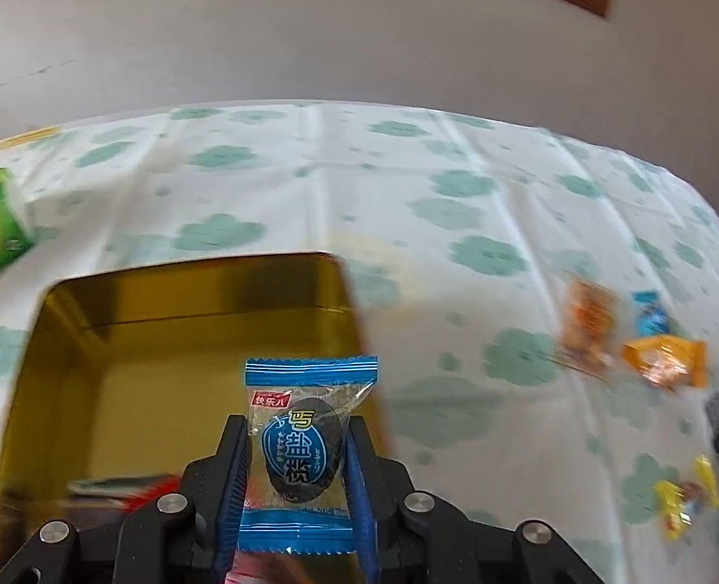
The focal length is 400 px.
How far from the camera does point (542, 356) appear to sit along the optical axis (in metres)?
0.25

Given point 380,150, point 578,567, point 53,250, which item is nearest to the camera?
point 578,567

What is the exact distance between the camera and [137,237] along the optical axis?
0.28 m

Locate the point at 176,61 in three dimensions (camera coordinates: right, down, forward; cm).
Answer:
(-48.8, -67.8, 91.1)

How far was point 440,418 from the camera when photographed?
212 millimetres

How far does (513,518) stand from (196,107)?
1.758 ft

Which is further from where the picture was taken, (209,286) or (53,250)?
(53,250)

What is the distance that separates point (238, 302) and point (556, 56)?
128.1cm

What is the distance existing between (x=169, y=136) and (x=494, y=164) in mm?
362

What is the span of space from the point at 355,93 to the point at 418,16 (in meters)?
0.30

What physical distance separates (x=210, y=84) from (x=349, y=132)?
818 millimetres

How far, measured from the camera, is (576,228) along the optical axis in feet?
1.18

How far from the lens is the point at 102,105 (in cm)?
95.1

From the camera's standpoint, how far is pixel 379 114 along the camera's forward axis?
1.523 feet

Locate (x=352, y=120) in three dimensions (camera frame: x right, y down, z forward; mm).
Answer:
(-2, -203, 440)

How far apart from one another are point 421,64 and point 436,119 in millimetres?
694

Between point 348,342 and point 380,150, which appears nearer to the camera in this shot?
point 348,342

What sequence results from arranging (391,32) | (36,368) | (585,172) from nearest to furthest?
(36,368)
(585,172)
(391,32)

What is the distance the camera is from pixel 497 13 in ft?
2.92

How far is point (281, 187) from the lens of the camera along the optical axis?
335 mm

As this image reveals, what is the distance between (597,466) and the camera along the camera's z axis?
20.0cm

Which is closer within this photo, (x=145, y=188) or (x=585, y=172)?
(x=145, y=188)

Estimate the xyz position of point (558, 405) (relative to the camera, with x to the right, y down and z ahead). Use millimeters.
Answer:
(131, 68, 226)
